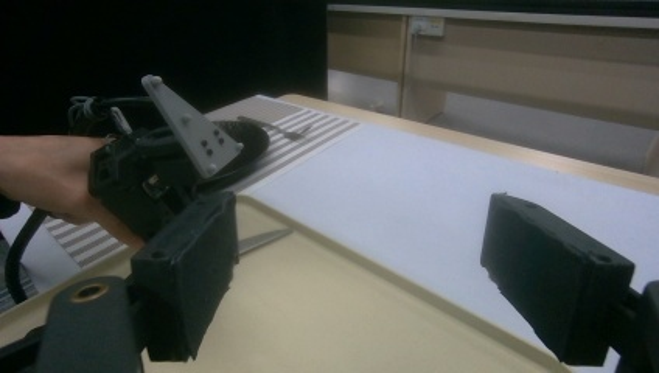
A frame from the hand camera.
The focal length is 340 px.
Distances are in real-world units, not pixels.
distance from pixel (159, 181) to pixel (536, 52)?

44.7 inches

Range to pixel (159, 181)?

9.6 inches

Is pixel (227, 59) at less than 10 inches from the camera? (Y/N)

N

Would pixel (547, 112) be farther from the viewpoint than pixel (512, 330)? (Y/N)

Y

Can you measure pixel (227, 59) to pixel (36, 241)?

20.1 inches

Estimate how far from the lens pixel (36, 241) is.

14.6 inches

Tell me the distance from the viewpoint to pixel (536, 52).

39.3 inches

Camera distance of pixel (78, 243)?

14.4 inches

